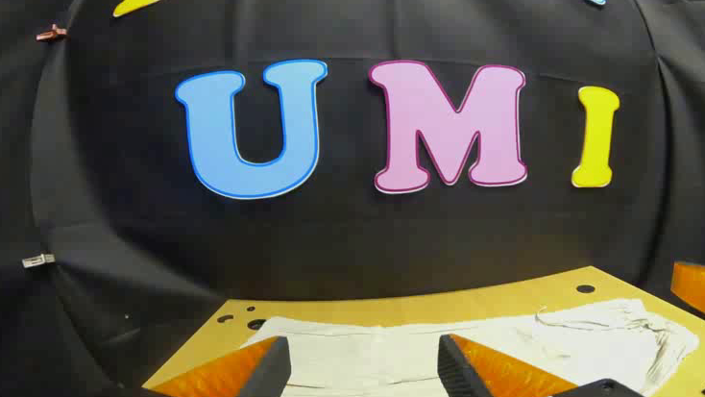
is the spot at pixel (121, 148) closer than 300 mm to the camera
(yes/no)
no

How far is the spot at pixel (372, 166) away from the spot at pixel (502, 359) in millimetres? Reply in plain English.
The distance separating the spot at pixel (372, 166) and the spot at pixel (502, 359) is roughly 520 mm.

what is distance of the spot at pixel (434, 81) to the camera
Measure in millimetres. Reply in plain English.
Seen from the camera, the spot at pixel (434, 81) lies at a depth of 554 mm.

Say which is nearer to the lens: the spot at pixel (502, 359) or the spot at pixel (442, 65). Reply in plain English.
Between the spot at pixel (502, 359) and the spot at pixel (442, 65), the one more in the foreground is the spot at pixel (502, 359).

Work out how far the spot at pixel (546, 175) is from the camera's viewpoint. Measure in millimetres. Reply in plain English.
The spot at pixel (546, 175) has a depth from the camera of 603 mm.

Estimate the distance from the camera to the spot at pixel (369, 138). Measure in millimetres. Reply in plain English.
The camera is separated from the spot at pixel (369, 138) by 591 mm.

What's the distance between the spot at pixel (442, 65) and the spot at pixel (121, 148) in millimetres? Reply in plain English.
The Euclidean distance from the spot at pixel (442, 65) to the spot at pixel (121, 148) measures 751 mm.

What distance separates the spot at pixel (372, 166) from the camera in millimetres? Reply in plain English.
The spot at pixel (372, 166) lies at roughly 606 mm from the camera.

